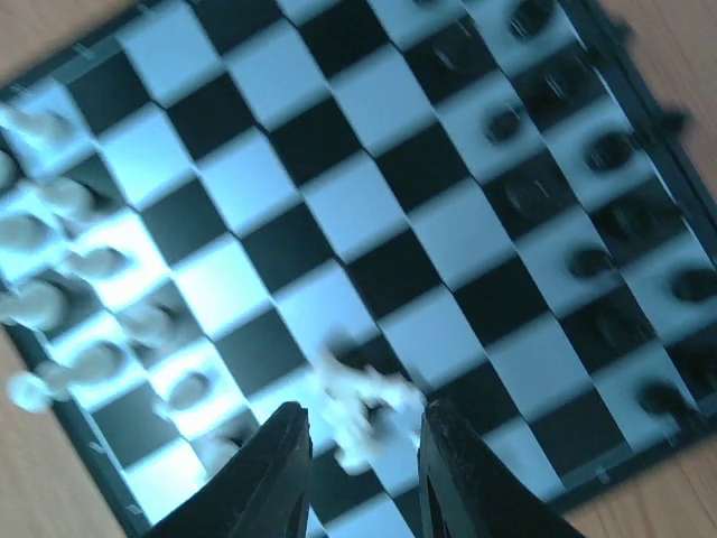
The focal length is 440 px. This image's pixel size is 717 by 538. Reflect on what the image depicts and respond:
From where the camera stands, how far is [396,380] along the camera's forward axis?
0.175m

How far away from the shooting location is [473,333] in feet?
0.587

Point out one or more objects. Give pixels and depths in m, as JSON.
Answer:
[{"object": "board", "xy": [336, 202], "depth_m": 0.179}]

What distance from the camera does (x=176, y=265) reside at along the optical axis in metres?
0.183

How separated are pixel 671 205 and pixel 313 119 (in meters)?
0.136

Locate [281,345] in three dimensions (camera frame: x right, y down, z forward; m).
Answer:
(-0.032, 0.032, 0.182)

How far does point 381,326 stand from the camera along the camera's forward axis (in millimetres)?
180

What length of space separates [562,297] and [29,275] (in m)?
0.224

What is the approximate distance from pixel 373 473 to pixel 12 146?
206mm

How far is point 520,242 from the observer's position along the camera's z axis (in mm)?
177

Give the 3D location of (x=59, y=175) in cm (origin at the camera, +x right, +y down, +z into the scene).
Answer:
(-12.7, -3.9, 18.4)

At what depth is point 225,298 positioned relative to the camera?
7.17 inches

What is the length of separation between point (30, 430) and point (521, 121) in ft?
0.851

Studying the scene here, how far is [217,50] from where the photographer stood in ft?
0.590

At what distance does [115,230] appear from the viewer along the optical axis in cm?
18.3
